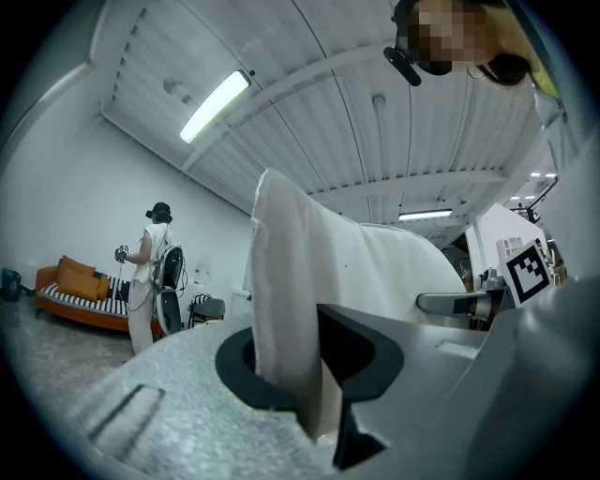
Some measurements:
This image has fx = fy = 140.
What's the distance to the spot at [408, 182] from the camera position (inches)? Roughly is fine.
78

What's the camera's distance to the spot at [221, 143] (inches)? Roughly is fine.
70

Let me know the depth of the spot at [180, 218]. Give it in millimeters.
2111

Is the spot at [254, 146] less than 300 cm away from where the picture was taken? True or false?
True

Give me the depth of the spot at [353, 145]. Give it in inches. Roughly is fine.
67

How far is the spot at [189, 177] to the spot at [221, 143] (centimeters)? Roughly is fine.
114

